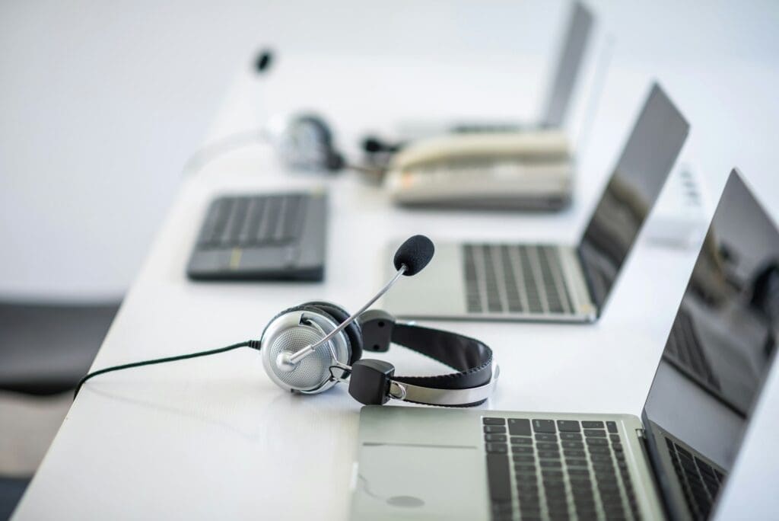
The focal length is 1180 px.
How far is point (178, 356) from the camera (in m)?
1.060
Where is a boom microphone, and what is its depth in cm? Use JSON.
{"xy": [403, 266], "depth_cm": 98.3}
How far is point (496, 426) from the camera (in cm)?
96.4
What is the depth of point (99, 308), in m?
1.477
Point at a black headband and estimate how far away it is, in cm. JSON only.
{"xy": [428, 346], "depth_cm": 105.7}
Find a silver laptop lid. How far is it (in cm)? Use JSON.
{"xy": [631, 193], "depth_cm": 115.0}
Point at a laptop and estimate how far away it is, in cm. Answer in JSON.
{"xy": [554, 263], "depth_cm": 123.0}
